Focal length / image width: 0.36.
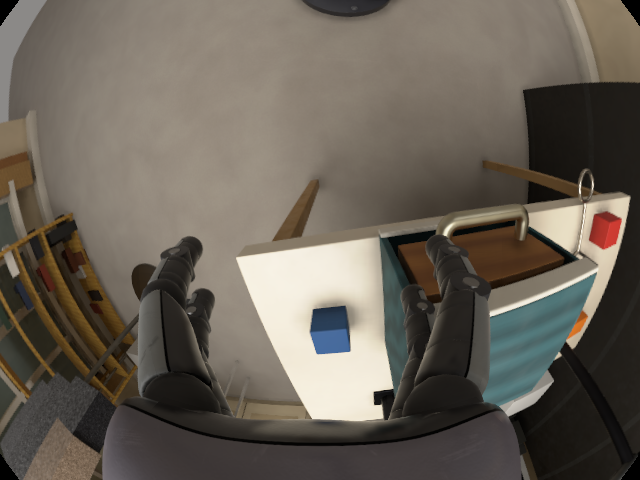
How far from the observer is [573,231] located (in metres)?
0.249

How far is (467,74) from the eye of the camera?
748 mm

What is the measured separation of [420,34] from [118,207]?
6.609 ft

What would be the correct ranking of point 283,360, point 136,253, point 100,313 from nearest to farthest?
1. point 283,360
2. point 136,253
3. point 100,313

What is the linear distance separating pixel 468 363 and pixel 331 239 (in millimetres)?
264

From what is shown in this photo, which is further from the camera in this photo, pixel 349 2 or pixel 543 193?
pixel 543 193

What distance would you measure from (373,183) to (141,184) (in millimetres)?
1312

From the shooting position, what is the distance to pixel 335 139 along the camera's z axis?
94.6 cm

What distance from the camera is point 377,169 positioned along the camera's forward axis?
0.986 meters

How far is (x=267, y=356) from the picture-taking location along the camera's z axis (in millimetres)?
1546

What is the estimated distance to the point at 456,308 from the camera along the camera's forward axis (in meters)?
0.060

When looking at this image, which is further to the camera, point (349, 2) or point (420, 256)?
point (349, 2)

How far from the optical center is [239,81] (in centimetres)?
85.0

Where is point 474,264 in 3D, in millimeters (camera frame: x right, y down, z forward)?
(141, 22, 178)

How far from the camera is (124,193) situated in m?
1.098

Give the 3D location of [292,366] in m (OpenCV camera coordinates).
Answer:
(-0.053, 0.244, 0.399)

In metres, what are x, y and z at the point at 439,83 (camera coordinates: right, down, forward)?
(0.546, -0.716, 0.792)

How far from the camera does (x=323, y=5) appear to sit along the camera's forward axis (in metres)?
0.643

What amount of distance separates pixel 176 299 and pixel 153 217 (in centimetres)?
145.2

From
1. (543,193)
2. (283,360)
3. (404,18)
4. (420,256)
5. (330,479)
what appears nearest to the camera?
(330,479)

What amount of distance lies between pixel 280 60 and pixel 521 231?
3.548ft

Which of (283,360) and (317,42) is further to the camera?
(317,42)

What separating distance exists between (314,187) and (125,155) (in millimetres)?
1224
